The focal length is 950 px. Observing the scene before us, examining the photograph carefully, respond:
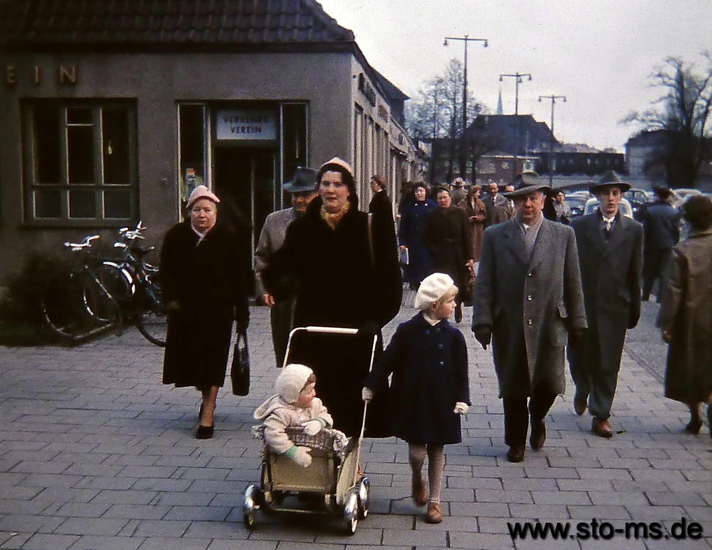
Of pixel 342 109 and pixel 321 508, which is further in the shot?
pixel 342 109

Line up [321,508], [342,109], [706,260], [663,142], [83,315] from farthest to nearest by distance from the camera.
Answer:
[663,142], [342,109], [83,315], [706,260], [321,508]

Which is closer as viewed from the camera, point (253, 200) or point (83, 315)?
point (83, 315)

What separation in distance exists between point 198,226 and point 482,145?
38106mm

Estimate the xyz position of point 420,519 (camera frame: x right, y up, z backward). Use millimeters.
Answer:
(359, -1359, -5288)

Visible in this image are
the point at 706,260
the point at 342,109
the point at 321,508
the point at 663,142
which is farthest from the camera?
the point at 663,142

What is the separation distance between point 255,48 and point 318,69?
3.49 ft

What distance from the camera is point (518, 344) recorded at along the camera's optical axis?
260 inches

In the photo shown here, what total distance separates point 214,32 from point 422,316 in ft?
36.7

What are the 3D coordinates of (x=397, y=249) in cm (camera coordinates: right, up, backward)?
(24, 15, -547)

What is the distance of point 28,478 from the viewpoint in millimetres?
6056

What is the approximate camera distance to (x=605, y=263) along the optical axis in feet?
24.3

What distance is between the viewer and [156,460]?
6.52 meters

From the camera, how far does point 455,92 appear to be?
36342mm

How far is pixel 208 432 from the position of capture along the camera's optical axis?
23.5ft

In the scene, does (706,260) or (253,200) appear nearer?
(706,260)

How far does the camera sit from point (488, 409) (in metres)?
8.18

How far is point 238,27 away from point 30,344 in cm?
663

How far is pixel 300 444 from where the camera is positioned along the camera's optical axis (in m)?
4.93

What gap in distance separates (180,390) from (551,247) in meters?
4.02

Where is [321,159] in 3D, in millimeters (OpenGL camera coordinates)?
(-568, 1891, -15535)

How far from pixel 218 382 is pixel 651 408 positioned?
3.76 meters

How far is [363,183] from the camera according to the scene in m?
20.2
